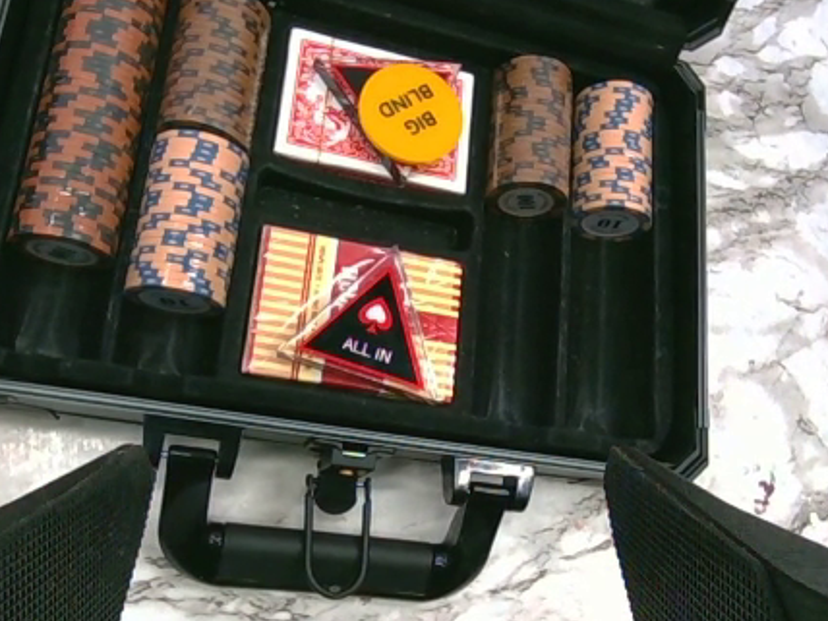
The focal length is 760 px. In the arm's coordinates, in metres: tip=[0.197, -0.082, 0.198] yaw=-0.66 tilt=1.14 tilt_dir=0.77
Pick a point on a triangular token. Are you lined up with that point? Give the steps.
Triangular token: at (362, 339)
Spot straight below the gripper: (266, 514)
Error right in the picture ≈ 0.032 m
Error up in the picture ≈ 0.071 m
Picture right, in the arm's axes = (cos(yaw), sin(yaw)) = (cos(-0.66), sin(-0.66)) = (0.790, -0.613)
Picture up, in the arm's axes = (-sin(yaw), cos(yaw)) = (0.613, 0.790)
Move = error right · picture right + error up · picture up = 0.032 · (0.790, -0.613) + 0.071 · (0.613, 0.790) = (0.069, 0.036) m
Target = tip + move = (0.197, -0.082) + (0.069, 0.036) = (0.266, -0.046) m
Length of the move = √(0.069² + 0.036²) = 0.078 m
Lined up (within 0.02 m)? 0.078 ≥ 0.02, so no
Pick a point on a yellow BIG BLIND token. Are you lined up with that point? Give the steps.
Yellow BIG BLIND token: at (411, 115)
Spot straight below the gripper: (266, 514)
Error right in the picture ≈ 0.051 m
Error up in the picture ≈ 0.175 m
Picture right, in the arm's axes = (cos(yaw), sin(yaw)) = (cos(-0.66), sin(-0.66)) = (0.790, -0.613)
Picture up, in the arm's axes = (-sin(yaw), cos(yaw)) = (0.613, 0.790)
Move = error right · picture right + error up · picture up = 0.051 · (0.790, -0.613) + 0.175 · (0.613, 0.790) = (0.148, 0.107) m
Target = tip + move = (0.197, -0.082) + (0.148, 0.107) = (0.345, 0.025) m
Length of the move = √(0.148² + 0.107²) = 0.183 m
Lined up (within 0.02 m)? 0.183 ≥ 0.02, so no
